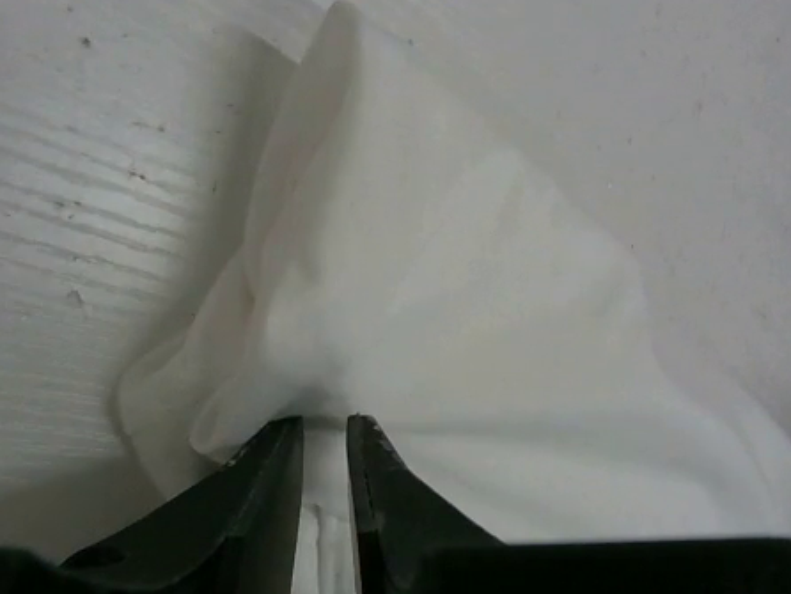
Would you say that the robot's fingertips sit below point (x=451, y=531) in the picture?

No.

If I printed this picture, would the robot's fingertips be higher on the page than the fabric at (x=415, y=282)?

No.

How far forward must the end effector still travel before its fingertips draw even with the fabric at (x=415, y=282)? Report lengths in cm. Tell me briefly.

Roughly 3.7 centimetres.

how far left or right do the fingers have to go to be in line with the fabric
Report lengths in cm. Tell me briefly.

About 2.3 centimetres right, I think.

